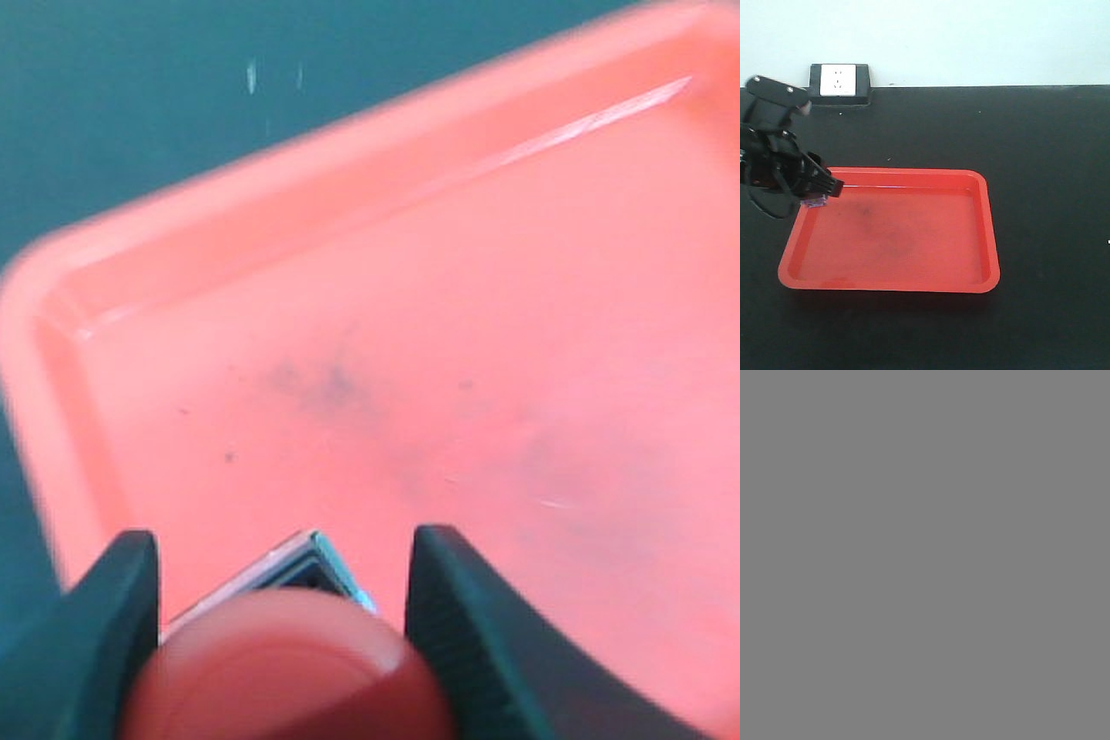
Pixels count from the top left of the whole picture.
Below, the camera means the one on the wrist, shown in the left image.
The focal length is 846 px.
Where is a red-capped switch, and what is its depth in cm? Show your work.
Location: (292, 708)
Opposite edges: (127, 705), (447, 705)
Size in the image = 447 − 127 = 320 px
Real size ≈ 3.5 cm
Depth = focal length × real size / size in the image = 846 × 3.5 / 320 = 9.3 cm
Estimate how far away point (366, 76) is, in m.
0.372
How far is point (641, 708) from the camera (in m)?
0.076
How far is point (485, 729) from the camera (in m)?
0.086
